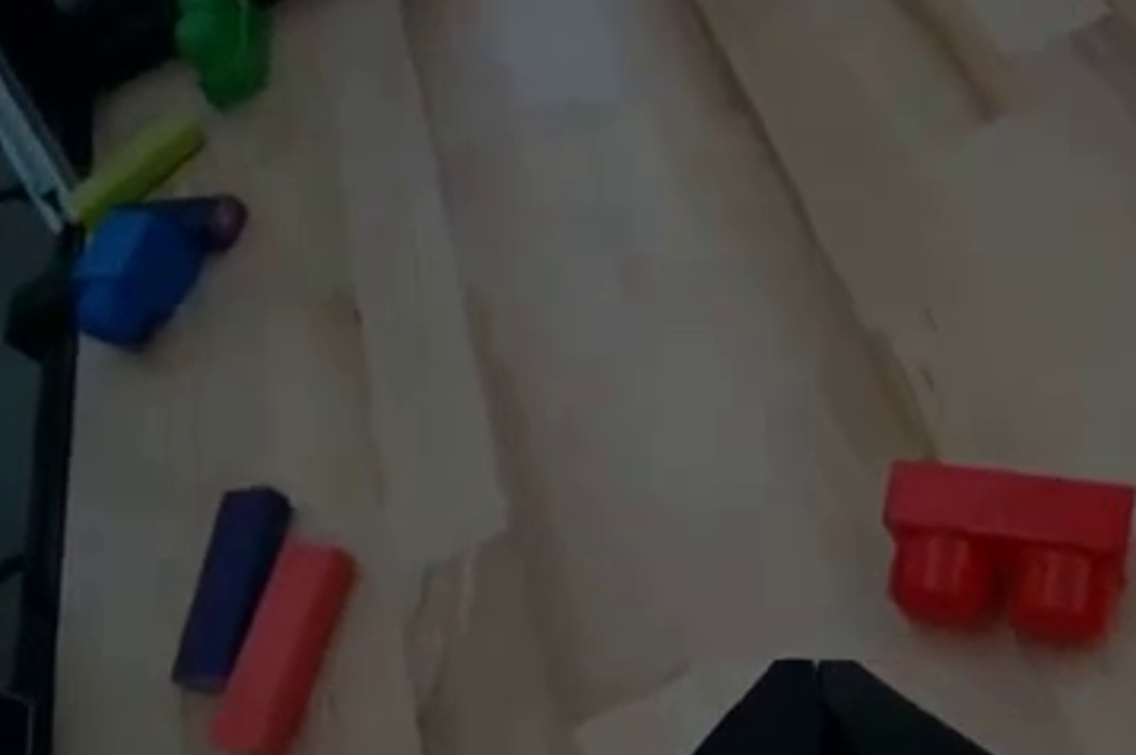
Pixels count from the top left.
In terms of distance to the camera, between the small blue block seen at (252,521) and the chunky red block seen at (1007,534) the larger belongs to the small blue block.
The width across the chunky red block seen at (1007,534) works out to 6 cm.
